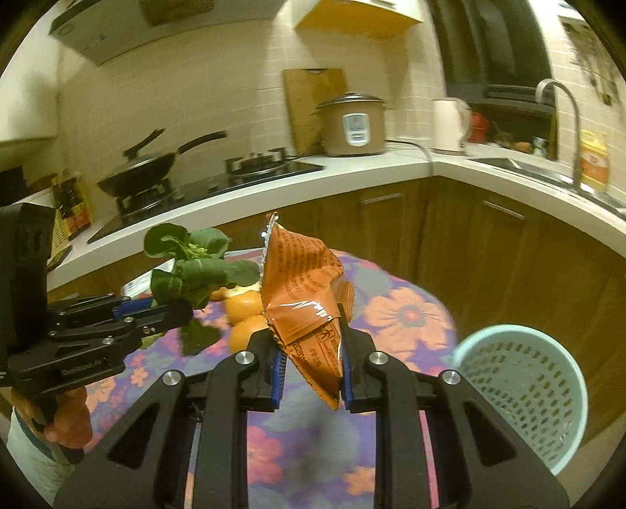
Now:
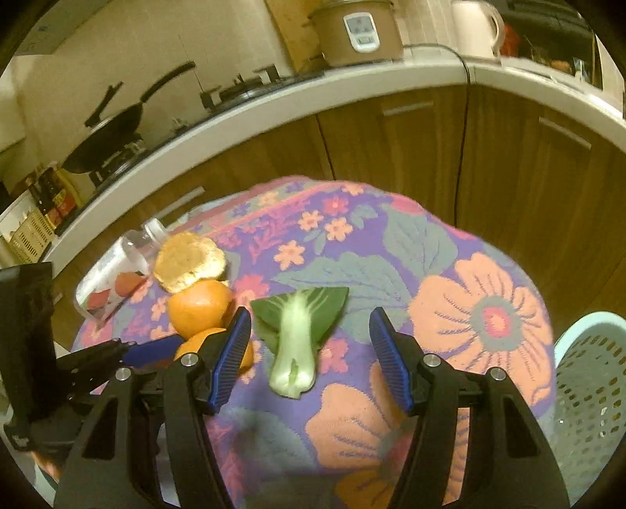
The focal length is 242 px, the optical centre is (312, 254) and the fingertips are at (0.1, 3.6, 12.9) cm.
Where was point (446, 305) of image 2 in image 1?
[383, 308]
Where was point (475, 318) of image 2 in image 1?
[399, 313]
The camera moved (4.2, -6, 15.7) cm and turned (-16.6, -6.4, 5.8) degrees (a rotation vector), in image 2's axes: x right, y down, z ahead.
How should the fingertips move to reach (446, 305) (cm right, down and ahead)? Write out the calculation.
In image 1: (383, 308)
Lens distortion: large, but it has little effect on this depth
Corrected for the turn = (383, 308) rotated by (16.6, 6.4, -5.8) degrees = (414, 229)
Shift in y = 229 - 305 = -76 px
Pixels from centre = 229 - 254 = -25 px
Depth = (focal length * move down - pixels from centre * move ahead) / shift = (242 * (-6) - (-25) * 15.7) / (-76) = (-1452 - (-392.5)) / (-76) = -1059.5 / (-76) = 13.9 cm
Right of the camera: about 8.8 cm
Down from the camera: about 3.4 cm
From the fingertips = (right, down, depth) - fingertips = (8.8, 3.4, 13.9) - (0.1, 3.6, 12.9) = (8.7, -0.2, 1.0) cm
If I closed now, would that point be between the fingertips? no
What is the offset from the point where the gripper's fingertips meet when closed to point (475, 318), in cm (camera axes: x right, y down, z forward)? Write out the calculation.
In image 1: (399, 313)
Lens distortion: large, but it has little effect on this depth
Corrected for the turn = (399, 313) rotated by (16.6, 6.4, -5.8) degrees = (431, 232)
Shift in y = 232 - 318 = -86 px
Pixels from centre = 232 - 254 = -22 px
Depth = (focal length * move down - pixels from centre * move ahead) / shift = (242 * (-6) - (-22) * 15.7) / (-86) = (-1452 - (-345.4)) / (-86) = -1106.6 / (-86) = 12.9 cm
Right of the camera: about 10.8 cm
Down from the camera: about 4.2 cm
From the fingertips = (right, down, depth) - fingertips = (10.8, 4.2, 12.9) - (0.1, 3.6, 12.9) = (10.7, 0.6, 0.0) cm
If I closed now, would that point be between the fingertips? no
